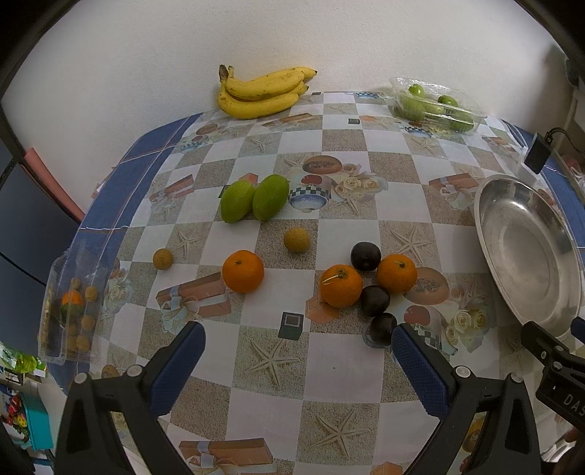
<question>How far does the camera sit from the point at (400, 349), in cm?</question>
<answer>Roughly 9.3 centimetres from the viewpoint.</answer>
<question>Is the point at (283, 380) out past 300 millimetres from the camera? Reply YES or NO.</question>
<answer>NO</answer>
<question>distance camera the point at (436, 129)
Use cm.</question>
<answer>Its depth is about 30.5 centimetres.</answer>
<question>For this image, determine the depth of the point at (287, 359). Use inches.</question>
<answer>Looks like 7.2 inches.</answer>
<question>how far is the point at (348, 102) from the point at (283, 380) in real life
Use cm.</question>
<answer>Approximately 48.8 centimetres.</answer>
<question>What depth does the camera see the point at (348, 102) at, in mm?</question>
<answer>377 millimetres or so.</answer>
